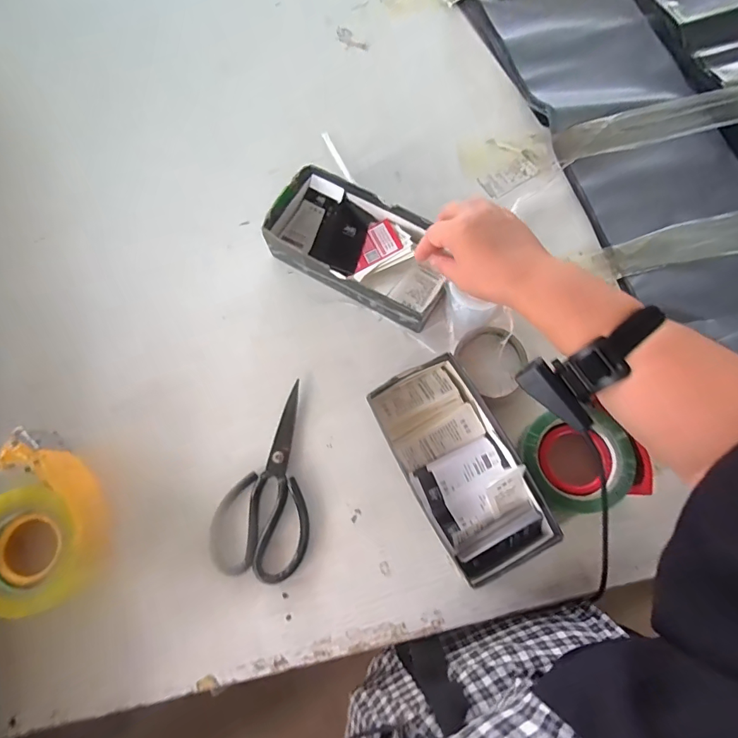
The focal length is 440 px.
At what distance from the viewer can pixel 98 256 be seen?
2.019ft

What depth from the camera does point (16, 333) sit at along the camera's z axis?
545 mm

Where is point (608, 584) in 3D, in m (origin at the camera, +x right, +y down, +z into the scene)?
(0.246, 0.222, 0.446)

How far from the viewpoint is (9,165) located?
2.041ft

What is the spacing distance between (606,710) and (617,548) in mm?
310

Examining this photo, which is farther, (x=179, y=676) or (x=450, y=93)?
(x=450, y=93)

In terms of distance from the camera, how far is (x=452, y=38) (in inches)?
26.02

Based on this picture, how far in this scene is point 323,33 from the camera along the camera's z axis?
2.190ft

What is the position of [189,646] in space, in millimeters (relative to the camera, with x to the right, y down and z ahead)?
(-183, 283, 440)

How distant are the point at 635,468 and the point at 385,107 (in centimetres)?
57.3

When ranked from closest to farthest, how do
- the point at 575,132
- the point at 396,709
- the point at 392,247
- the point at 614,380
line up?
the point at 614,380 → the point at 396,709 → the point at 392,247 → the point at 575,132

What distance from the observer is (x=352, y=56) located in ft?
2.17

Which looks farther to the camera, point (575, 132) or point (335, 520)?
point (575, 132)

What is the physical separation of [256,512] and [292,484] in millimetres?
48

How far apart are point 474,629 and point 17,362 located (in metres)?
0.61

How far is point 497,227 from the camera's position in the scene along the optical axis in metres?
0.38

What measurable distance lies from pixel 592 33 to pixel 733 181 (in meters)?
0.30

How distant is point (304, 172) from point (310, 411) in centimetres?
28.8

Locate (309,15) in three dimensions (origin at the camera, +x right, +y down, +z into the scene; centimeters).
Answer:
(-9.0, -53.7, 67.3)

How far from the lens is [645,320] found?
33.2 cm

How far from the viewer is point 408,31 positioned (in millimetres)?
671

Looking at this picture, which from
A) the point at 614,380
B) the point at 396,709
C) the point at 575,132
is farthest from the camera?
the point at 575,132
